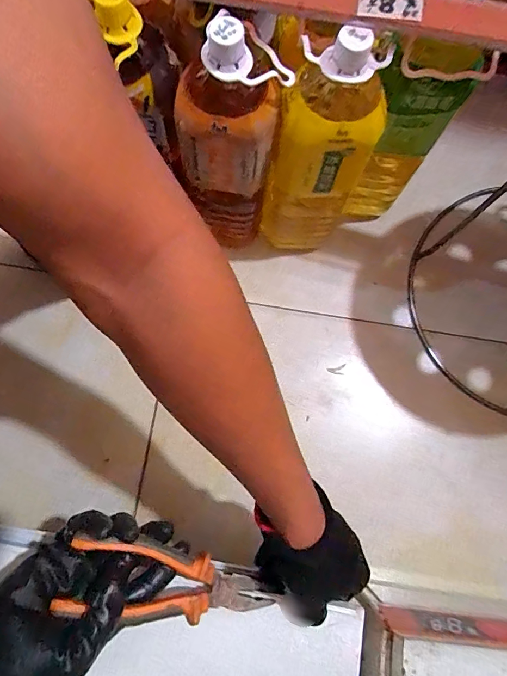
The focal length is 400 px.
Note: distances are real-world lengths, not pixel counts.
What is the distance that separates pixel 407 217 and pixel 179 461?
50.2 centimetres

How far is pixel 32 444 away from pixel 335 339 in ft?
1.497

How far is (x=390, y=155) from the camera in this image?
1.676 feet

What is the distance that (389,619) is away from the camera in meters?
0.395

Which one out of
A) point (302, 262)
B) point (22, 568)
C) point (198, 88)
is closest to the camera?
point (22, 568)

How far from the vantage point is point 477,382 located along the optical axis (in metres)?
0.599

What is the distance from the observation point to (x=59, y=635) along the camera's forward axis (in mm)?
276

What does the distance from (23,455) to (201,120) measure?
0.480m

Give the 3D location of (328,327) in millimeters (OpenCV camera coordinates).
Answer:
(109, -14, 601)

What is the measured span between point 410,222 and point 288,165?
11.42 inches

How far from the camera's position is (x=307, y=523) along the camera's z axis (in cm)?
28.4

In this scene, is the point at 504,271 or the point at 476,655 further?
the point at 504,271

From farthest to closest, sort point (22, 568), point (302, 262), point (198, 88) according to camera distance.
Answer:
point (302, 262) > point (198, 88) > point (22, 568)

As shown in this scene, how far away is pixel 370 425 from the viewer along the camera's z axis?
0.573 m

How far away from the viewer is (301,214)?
0.530m

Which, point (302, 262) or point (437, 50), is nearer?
point (437, 50)

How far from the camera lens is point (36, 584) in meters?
0.298

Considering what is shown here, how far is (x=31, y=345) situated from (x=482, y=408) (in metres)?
0.659

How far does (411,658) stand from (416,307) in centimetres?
43.3

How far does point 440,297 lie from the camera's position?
0.621 m

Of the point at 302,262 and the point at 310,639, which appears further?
the point at 302,262

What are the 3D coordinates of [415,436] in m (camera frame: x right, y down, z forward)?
(0.226, 0.140, 0.573)

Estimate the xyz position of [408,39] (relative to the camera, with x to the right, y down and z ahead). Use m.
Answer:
(0.130, -0.253, 0.362)
